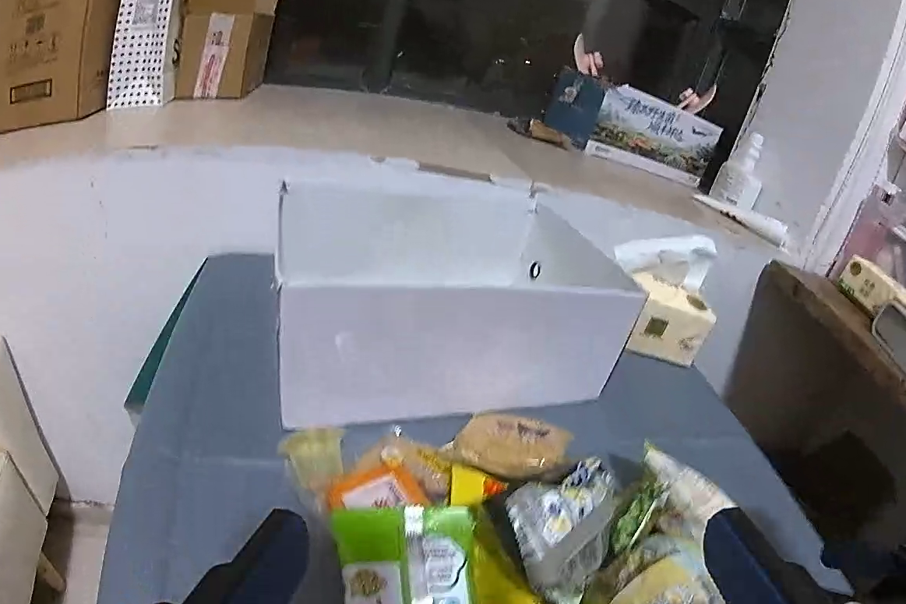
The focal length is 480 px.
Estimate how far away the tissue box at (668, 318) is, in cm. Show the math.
Real span ≈ 8.6 cm
Edges: (658, 358), (677, 286)
Span in the image = √((677 - 658)² + (358 - 286)²) = 74 px
Depth = focal length · real span / span in the image = 480 · 8.6 / 74 = 55.8 cm
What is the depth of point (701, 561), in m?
0.249
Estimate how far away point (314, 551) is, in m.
0.257
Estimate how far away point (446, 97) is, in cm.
93.3
